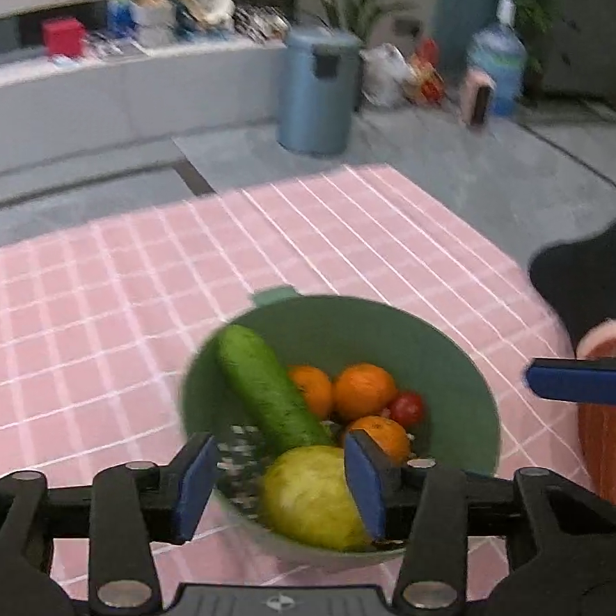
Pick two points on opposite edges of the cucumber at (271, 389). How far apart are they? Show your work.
True size ≈ 3.3 cm
Edge pixels: (244, 408), (289, 377)
Size in pixels = √((289 - 244)² + (408 - 377)²) = 55 px
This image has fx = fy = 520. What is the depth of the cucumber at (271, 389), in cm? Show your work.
Depth = focal length · true size / size in pixels = 520 · 3.3 / 55 = 31.2 cm
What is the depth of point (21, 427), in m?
0.360
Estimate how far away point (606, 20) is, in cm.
211.2
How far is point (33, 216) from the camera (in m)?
1.331
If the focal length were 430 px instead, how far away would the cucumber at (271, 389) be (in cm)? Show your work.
Depth = focal length · true size / size in pixels = 430 · 3.3 / 55 = 25.8 cm
